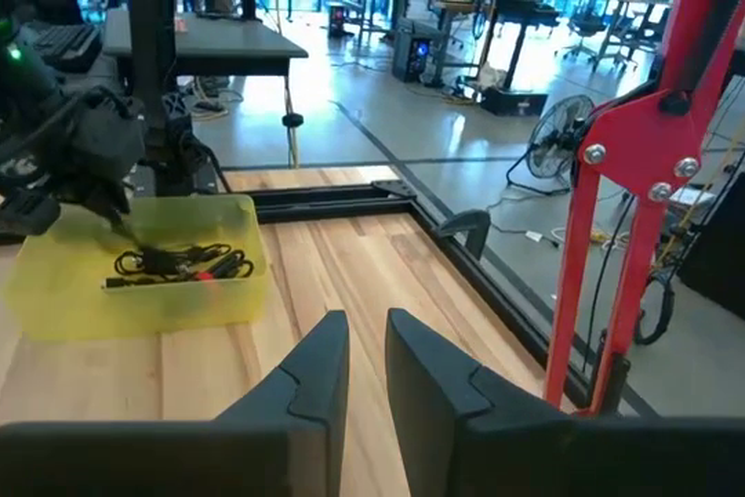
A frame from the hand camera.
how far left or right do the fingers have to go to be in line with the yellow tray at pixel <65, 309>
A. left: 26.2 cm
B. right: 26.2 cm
A

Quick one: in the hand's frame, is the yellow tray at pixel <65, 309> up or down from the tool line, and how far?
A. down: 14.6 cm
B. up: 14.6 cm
A

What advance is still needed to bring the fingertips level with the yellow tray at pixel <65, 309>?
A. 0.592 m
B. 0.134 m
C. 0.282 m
C

